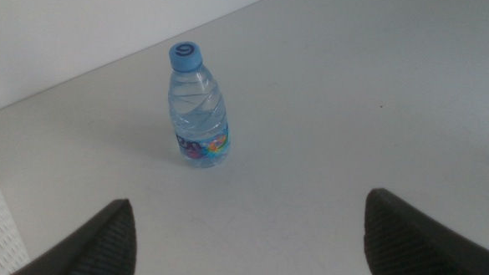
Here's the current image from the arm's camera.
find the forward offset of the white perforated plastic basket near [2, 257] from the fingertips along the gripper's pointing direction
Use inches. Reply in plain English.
To be level with the white perforated plastic basket near [2, 257], the gripper must still advance 7.2 inches.
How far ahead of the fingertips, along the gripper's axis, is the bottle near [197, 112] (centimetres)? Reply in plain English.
The gripper's remaining advance to be level with the bottle near [197, 112] is 29.9 centimetres.
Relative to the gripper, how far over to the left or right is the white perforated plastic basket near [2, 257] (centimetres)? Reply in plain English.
The sideways correction needed to align the end effector with the white perforated plastic basket near [2, 257] is 22.3 centimetres left.
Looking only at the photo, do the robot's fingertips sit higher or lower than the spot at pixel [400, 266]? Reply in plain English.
In the photo, the robot's fingertips appear higher than the spot at pixel [400, 266].
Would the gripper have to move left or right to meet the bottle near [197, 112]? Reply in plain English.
The side of the gripper that the bottle near [197, 112] is on is the left.
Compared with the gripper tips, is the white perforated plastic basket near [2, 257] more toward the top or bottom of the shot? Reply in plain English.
The white perforated plastic basket near [2, 257] is closer to the bottom edge than the gripper tips.
